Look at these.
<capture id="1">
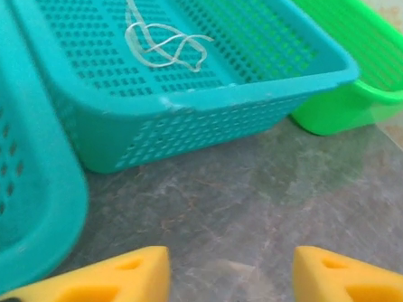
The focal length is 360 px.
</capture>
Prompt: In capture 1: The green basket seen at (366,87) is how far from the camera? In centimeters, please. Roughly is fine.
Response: 33 centimeters.

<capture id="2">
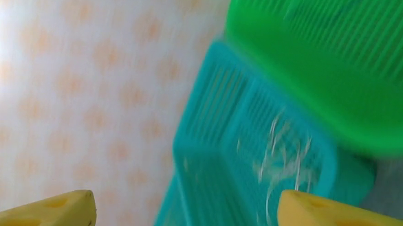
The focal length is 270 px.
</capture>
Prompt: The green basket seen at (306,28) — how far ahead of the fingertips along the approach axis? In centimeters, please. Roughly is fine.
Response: 34 centimeters.

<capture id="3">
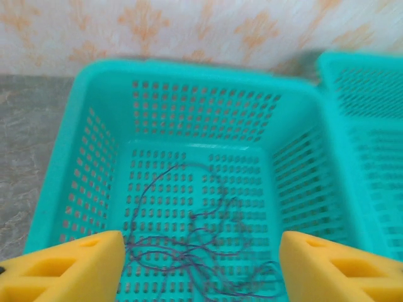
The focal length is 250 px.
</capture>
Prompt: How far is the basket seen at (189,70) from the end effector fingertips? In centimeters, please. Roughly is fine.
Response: 20 centimeters.

